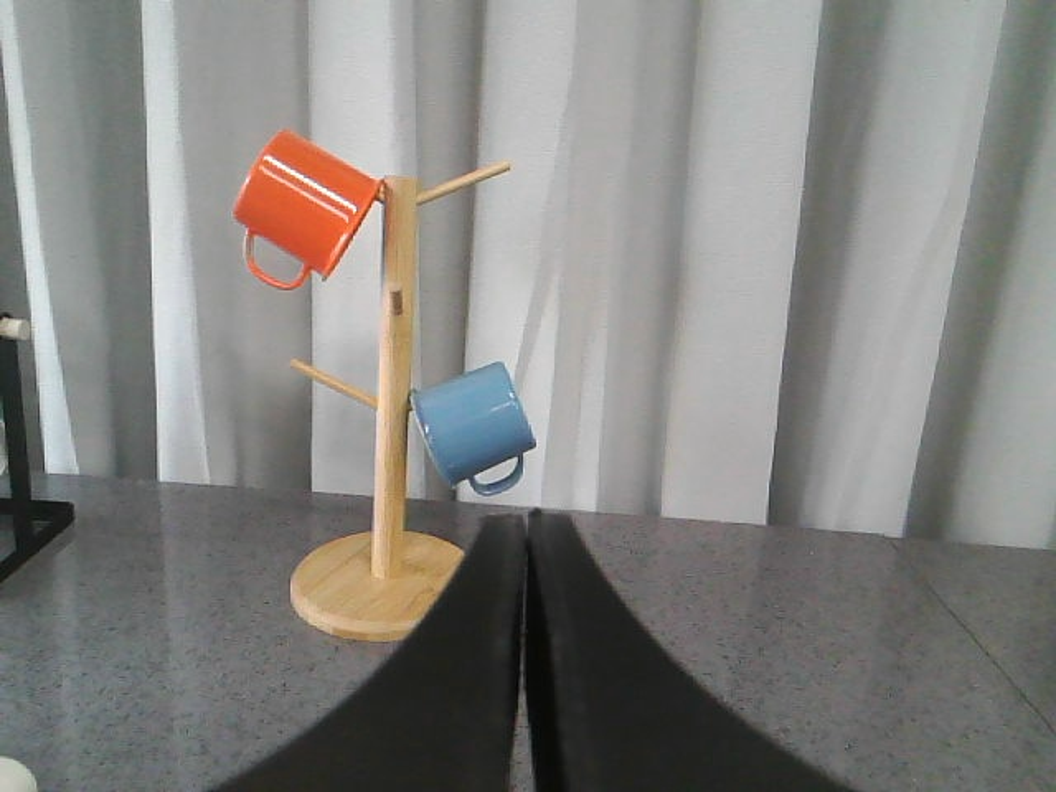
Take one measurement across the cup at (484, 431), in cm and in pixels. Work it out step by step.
True size: about 6.8 cm
Endpoints: (429, 452), (525, 416)
Size in pixels = sqrt((525 - 429)^2 + (452 - 416)^2) = 103 px
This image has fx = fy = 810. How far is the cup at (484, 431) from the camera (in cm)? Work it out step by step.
Depth = focal length * true size / size in pixels = 810 * 6.8 / 103 = 53.5 cm
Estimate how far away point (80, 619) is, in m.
0.53
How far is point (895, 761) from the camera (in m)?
0.46
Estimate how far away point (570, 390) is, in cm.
70.3
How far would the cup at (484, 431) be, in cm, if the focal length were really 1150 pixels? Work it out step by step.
Depth = focal length * true size / size in pixels = 1150 * 6.8 / 103 = 75.9 cm
